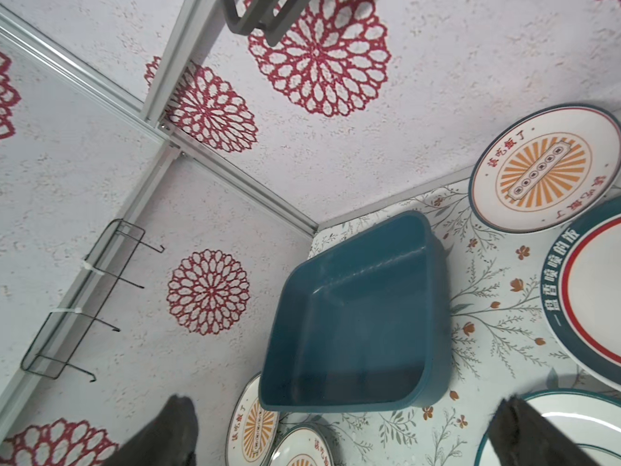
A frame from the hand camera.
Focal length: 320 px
Question: How far away does the spot at (77, 4) sit from the point where this was shot in m?
Answer: 0.530m

Question: What's the distance between the spot at (344, 234) and the spot at (173, 271) in m?
Answer: 0.357m

Question: depth from camera for the spot at (173, 271)
Measure in m.
Answer: 0.681m

Question: Depth of the spot at (317, 464) from the viewer in m?
Answer: 0.455m

Question: What depth would a depth sensor at the camera report for the spot at (344, 234) in m?
Answer: 0.700m

Question: Which is nearest the camera out of the spot at (143, 90) and the spot at (71, 11)?
Answer: the spot at (71, 11)

Question: Based on this photo, what's the distance between the spot at (481, 268) and the spot at (317, 464) in m?
Answer: 0.353m

Question: how far apart the spot at (77, 4) and the spot at (71, 11)
Measure in m.
Answer: 0.024m

